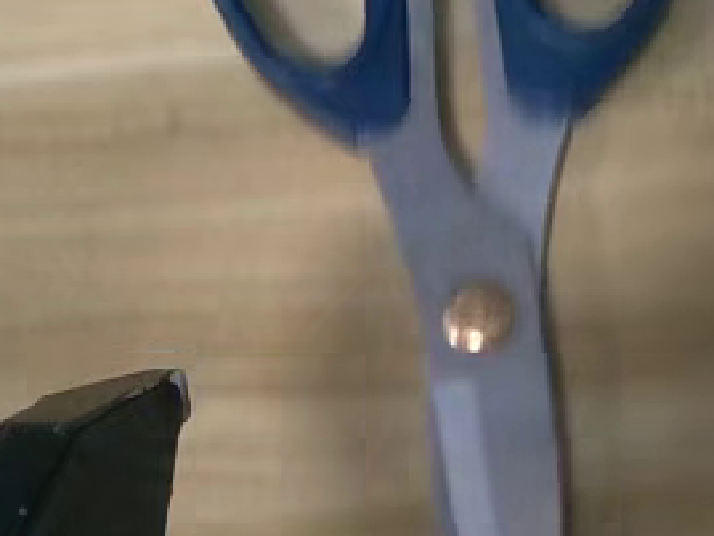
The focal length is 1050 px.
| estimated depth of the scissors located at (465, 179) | 16cm. |
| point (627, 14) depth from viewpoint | 15cm. |
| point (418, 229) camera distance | 15cm. |
